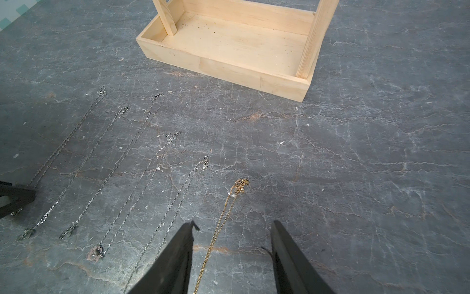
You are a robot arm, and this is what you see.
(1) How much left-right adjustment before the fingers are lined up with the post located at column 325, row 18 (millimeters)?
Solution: Right by 98 mm
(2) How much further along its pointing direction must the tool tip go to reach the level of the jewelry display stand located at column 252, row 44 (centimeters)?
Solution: 29.9 cm
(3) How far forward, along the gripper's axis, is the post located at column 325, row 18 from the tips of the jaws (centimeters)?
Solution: 14.8 cm
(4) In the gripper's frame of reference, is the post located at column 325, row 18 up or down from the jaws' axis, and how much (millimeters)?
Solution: Up by 119 mm
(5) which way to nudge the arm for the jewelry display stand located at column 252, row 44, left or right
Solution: Right
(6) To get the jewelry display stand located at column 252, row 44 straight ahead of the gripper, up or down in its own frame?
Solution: Up
